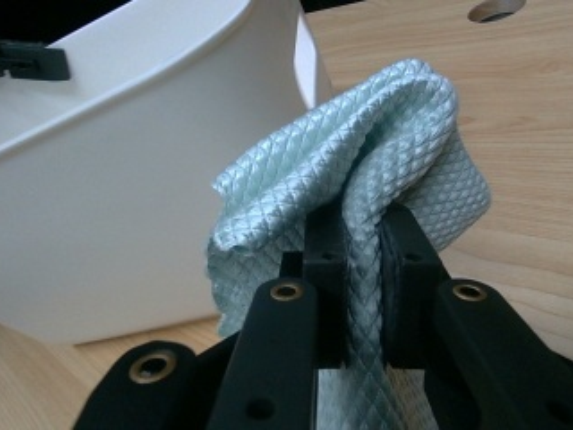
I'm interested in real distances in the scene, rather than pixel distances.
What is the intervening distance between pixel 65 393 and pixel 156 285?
4.66 inches

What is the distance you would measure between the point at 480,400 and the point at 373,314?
34 millimetres

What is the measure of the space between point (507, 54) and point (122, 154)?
0.976 ft

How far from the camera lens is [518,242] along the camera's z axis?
19.0 centimetres

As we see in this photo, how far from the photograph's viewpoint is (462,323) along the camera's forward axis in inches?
2.34

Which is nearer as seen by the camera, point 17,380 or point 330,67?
point 17,380

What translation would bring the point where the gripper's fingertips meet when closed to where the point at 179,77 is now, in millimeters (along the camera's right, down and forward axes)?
(-52, -51, 18)

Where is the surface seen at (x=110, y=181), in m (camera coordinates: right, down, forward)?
(-0.072, -0.014, 0.166)

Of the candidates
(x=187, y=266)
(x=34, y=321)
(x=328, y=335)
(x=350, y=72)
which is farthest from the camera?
(x=350, y=72)

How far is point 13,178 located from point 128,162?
4.7 centimetres

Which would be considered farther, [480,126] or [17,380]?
[17,380]

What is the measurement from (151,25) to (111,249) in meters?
0.188

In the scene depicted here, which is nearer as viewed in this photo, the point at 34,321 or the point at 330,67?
the point at 34,321

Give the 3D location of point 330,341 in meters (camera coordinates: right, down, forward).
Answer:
(0.009, 0.026, 0.079)

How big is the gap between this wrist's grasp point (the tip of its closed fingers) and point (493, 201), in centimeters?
14.3

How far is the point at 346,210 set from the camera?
9.5 cm

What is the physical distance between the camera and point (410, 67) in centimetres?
9.7

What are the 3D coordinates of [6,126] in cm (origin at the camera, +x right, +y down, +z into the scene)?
(-21.9, -7.0, 32.1)

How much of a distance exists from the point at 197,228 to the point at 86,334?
0.446 feet

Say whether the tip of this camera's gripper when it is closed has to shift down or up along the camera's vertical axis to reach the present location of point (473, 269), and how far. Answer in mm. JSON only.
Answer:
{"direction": "down", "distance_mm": 22}

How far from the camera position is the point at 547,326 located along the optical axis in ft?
0.520

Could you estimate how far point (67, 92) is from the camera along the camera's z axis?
32.7cm

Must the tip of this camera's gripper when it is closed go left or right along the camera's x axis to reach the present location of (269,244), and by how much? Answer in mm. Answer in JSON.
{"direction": "left", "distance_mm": 22}

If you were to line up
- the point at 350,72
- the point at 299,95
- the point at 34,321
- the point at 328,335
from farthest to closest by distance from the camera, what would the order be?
1. the point at 350,72
2. the point at 34,321
3. the point at 299,95
4. the point at 328,335

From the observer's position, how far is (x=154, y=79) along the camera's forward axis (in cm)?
12.6

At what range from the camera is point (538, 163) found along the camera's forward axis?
216 mm

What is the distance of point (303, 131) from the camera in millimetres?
98
